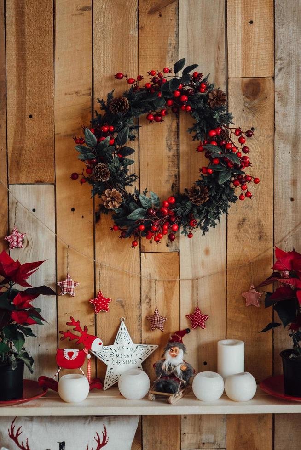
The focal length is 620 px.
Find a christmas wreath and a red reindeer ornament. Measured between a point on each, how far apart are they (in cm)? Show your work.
Christmas wreath: at (203, 130), depth ≈ 144.0 cm
Red reindeer ornament: at (75, 355), depth ≈ 142.2 cm
Gap in the image plane ≈ 59.8 cm
Depth gap = 144.0 − 142.2 = 1.8 cm
Total distance = √(gap in the image plane² + depth gap²) = √(59.8² + 1.8²) = 59.8 cm
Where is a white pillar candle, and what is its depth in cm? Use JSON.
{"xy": [230, 357], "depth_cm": 142.5}
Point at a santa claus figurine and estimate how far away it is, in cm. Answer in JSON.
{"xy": [173, 366], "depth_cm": 139.1}
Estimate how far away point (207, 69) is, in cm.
146.9
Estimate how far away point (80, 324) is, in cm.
148.9
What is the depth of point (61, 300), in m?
1.487
